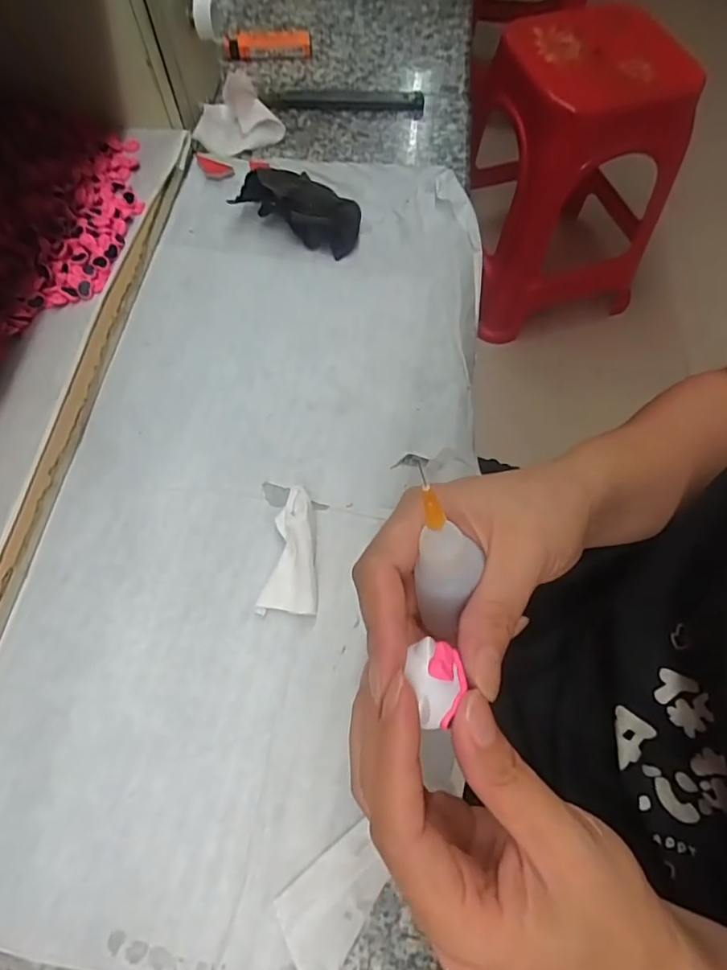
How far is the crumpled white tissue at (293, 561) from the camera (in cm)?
28.3
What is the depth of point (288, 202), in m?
0.367
